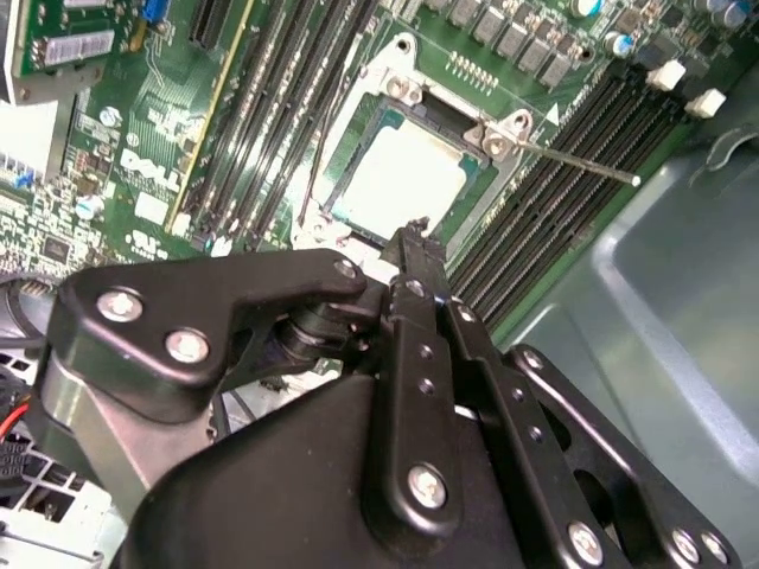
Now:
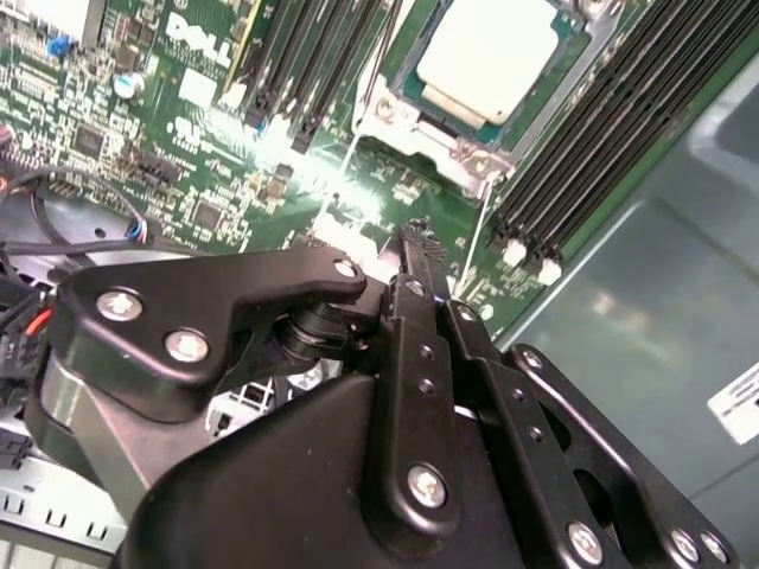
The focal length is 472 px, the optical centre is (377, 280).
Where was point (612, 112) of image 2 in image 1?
[522, 230]
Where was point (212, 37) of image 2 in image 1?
[162, 168]
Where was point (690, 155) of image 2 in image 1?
[591, 269]
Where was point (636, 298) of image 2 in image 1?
hidden
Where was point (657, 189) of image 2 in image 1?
[566, 294]
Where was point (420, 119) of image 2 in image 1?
[350, 236]
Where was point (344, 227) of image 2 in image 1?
hidden
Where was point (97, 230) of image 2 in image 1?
hidden
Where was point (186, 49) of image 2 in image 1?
[140, 177]
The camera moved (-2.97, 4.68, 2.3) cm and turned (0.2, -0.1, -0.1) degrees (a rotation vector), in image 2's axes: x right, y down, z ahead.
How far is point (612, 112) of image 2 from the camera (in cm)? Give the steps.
In image 1: (522, 230)
Lens distortion: small
With the camera's turn undone = (522, 230) rotated by (-0.2, 0.1, 0.1) degrees = (523, 232)
Disparity in y = 232 - 112 = 120 px
Pixels from centre = 232 - 280 = -48 px
Depth = (focal length · move down - pixels from centre · move ahead) / disparity = (472 · 4.68 - (-48) · 2.3) / 120 = (2208.96 - (-110.4)) / 120 = 2319.36 / 120 = 19.3 cm
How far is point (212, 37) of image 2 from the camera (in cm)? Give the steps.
In image 1: (162, 168)
Lens distortion: small
With the camera's turn undone = (162, 168) rotated by (-0.2, 0.1, 0.1) degrees = (163, 169)
Disparity in y = 169 - 37 = 132 px
Pixels from centre = 169 - 280 = -111 px
Depth = (focal length · move down - pixels from centre · move ahead) / disparity = (472 · 4.68 - (-111) · 2.3) / 132 = (2208.96 - (-255.3)) / 132 = 2464.26 / 132 = 18.7 cm
